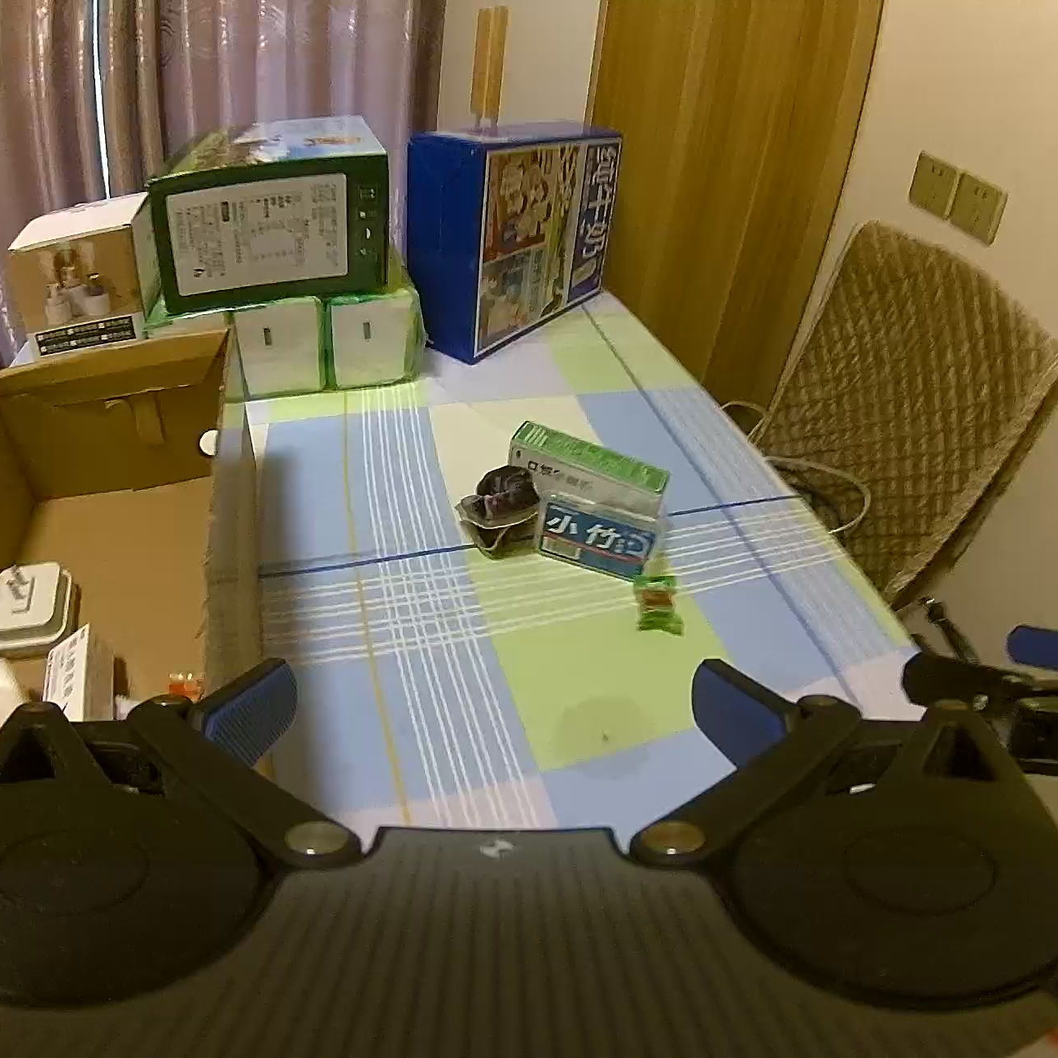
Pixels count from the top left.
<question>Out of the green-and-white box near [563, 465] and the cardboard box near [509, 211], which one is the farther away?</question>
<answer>cardboard box</answer>
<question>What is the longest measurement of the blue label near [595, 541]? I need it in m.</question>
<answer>0.075</answer>
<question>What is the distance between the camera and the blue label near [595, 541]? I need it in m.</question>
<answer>0.410</answer>
